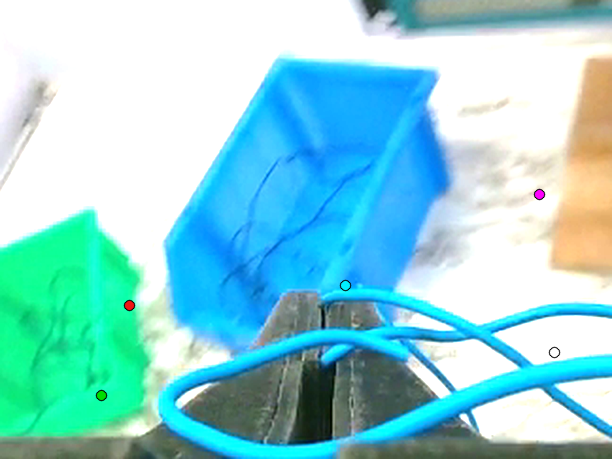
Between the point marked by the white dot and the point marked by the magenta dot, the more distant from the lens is the point marked by the magenta dot.
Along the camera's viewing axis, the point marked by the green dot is fifty-nine centimetres out.
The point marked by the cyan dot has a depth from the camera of fifty centimetres.
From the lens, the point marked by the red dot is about sixty-six centimetres away.
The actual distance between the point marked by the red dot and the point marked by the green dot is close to ten centimetres.
